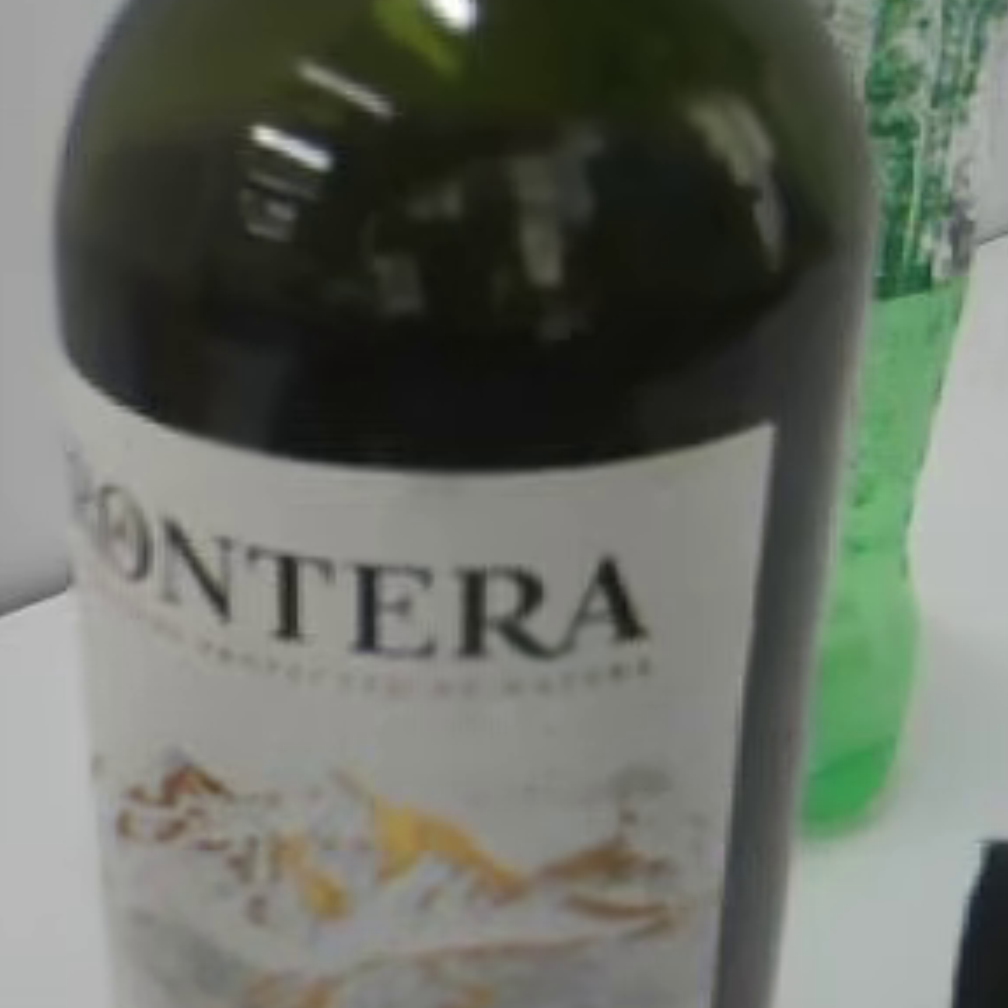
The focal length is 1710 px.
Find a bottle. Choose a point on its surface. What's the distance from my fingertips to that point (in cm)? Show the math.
Where the fingertips would meet: pixel (443, 978), depth: about 12.0 cm
Bottle: pixel (467, 169), depth: about 10.0 cm
Forward = object depth - fingertip depth = 10.0 - 12.0 = -2.0 cm
Right of the fingertips: about 0.1 cm
Down from the fingertips: about -5.2 cm
Distance = sqrt(forward^2 + right^2 + down^2) = sqrt((-2.0)^2 + 0.1^2 + (-5.2)^2) = 5.6 cm
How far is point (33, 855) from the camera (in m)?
0.268
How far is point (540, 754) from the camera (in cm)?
11.3
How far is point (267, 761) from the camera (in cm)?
11.7
